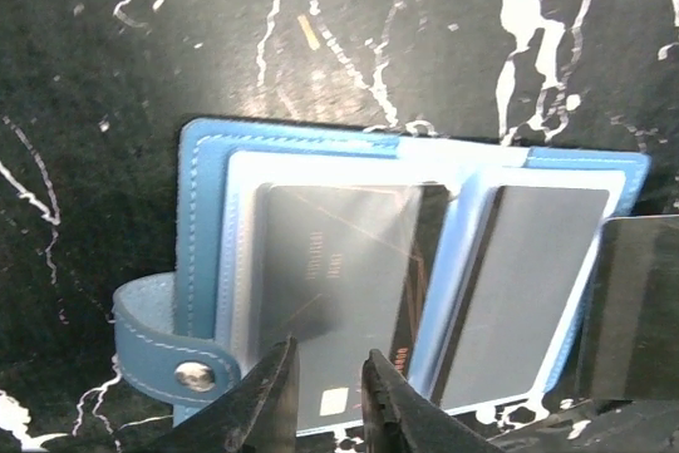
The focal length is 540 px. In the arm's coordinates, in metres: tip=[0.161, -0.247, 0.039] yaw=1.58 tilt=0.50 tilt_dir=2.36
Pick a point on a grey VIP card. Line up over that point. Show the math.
Grey VIP card: at (347, 239)
Where the gripper would land: (309, 326)
Gap right in the image: about 0.012 m
Gap up in the image: about 0.025 m
Image right, in the arm's axes = (cos(yaw), sin(yaw)) = (cos(1.58), sin(1.58)) = (-0.009, 1.000)
Image up, in the arm's axes = (-sin(yaw), cos(yaw)) = (-1.000, -0.009)
Move = gap right * image right + gap up * image up = 0.012 * (-0.009, 1.000) + 0.025 * (-1.000, -0.009) = (-0.025, 0.012) m
New position = tip + move = (0.161, -0.247) + (-0.025, 0.012) = (0.136, -0.235) m
Length of the move = sqrt((-0.025)^2 + 0.012^2) = 0.028 m
Lined up before the move (within 0.02 m)? 0.028 >= 0.02, so no
